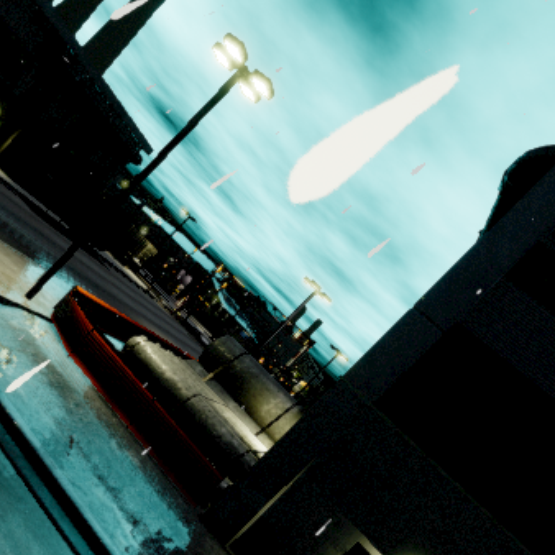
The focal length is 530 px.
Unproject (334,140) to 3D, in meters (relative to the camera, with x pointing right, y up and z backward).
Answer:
(0.04, 0.09, -0.37)

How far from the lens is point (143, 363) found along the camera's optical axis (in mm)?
15683

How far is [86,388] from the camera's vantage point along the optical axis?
1388 centimetres

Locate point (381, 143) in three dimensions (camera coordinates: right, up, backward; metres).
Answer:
(0.07, 0.09, -0.39)

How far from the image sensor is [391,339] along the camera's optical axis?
1329 cm

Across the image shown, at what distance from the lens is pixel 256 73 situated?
16764mm

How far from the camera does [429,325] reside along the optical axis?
13.2 m

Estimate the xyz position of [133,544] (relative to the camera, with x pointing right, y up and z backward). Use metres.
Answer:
(-2.82, -5.24, -9.41)

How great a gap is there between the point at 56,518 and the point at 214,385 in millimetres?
13478

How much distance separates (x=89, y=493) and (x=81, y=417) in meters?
2.76

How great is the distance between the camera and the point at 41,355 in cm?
1325

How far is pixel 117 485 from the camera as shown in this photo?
1091 cm

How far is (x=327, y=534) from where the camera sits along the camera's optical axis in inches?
475

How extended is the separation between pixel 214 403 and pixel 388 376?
6.76 m

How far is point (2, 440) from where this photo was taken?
26.9 ft

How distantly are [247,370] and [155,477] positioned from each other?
30.9ft

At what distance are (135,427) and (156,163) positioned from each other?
8168 millimetres

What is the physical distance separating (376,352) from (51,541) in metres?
8.69
